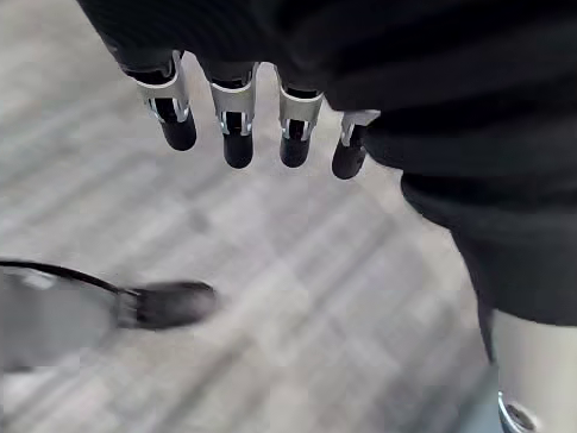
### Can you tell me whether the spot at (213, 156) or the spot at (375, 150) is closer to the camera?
The spot at (375, 150).

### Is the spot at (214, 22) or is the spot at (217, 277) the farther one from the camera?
The spot at (217, 277).

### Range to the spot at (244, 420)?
53.1 centimetres.

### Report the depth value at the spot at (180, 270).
56.0 centimetres.

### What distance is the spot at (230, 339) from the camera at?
55.2 centimetres.

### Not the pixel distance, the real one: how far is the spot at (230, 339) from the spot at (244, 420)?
11.3 centimetres.

